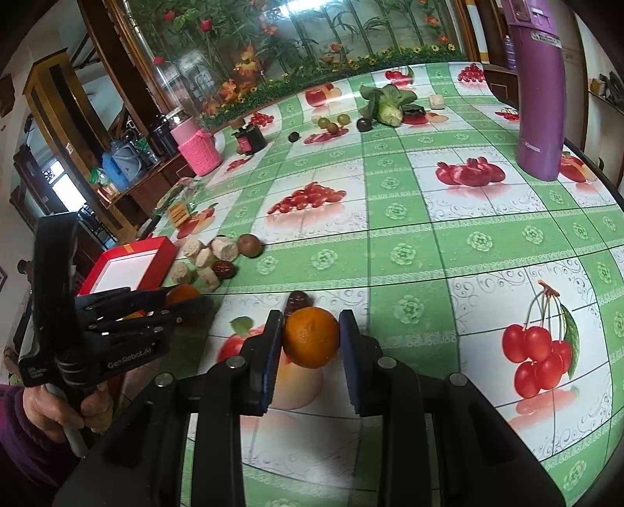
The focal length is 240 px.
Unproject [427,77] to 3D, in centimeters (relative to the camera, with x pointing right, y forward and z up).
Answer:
(27.3, 38.9, 41.8)

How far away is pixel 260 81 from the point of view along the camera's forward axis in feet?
3.451

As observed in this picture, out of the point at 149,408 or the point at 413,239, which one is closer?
the point at 149,408

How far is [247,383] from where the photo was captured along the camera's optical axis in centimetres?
7.0

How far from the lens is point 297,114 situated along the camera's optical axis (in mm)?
528

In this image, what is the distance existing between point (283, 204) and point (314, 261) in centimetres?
10.9

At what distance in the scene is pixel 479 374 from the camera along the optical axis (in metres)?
0.101

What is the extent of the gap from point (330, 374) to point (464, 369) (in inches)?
3.29

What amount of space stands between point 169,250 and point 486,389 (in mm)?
371

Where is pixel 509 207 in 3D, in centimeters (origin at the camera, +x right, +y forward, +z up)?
(18.9, 16.4, 4.7)

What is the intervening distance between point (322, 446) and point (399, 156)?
312 mm

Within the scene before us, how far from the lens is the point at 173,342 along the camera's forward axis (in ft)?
0.658

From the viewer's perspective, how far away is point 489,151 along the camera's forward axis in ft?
0.735

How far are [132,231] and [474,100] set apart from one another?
2.466 m

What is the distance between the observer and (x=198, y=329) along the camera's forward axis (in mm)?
201

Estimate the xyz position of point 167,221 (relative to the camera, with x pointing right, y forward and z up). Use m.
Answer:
(-0.292, 0.427, 0.073)

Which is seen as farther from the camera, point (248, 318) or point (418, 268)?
point (248, 318)

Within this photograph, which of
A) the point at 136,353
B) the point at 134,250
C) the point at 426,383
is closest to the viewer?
the point at 426,383

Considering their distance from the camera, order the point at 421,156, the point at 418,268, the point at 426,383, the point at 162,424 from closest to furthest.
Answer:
the point at 162,424 → the point at 426,383 → the point at 418,268 → the point at 421,156

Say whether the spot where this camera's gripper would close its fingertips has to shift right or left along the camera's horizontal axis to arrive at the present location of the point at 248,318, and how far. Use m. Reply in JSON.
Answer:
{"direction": "left", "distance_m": 0.051}

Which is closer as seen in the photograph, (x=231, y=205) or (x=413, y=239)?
(x=413, y=239)

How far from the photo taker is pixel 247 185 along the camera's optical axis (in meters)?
0.374

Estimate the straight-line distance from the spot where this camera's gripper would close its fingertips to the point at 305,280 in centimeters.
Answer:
7.0

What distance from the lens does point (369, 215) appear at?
0.724 feet

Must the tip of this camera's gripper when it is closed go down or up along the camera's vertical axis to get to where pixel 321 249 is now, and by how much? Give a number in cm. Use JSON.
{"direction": "up", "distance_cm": 4.4}

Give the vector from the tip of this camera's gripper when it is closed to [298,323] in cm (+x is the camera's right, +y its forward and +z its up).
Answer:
(-0.6, -2.2, 0.6)

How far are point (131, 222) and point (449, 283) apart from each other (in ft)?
7.660
